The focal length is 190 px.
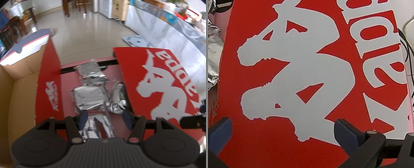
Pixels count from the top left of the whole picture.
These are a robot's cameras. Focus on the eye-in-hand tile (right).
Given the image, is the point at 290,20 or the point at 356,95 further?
the point at 290,20

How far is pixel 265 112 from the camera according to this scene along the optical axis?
214 mm

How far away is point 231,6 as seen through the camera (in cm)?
30.6

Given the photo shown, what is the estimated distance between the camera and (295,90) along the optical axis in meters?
0.22

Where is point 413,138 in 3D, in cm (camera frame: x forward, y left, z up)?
(8.5, -5.3, -2.7)

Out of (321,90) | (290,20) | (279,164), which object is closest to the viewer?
(279,164)

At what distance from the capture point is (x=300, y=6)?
0.25 meters

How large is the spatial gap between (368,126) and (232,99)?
16.2 centimetres

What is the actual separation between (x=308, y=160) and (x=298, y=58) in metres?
0.12

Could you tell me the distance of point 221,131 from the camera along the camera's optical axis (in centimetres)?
10.5

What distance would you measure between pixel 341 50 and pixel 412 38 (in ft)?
1.57

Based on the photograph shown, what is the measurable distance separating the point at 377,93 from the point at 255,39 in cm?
16.6

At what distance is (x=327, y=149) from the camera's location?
7.91 inches

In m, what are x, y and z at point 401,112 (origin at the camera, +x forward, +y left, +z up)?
(0.208, -0.108, -0.034)

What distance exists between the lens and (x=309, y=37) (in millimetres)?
237

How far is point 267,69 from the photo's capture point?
228 mm
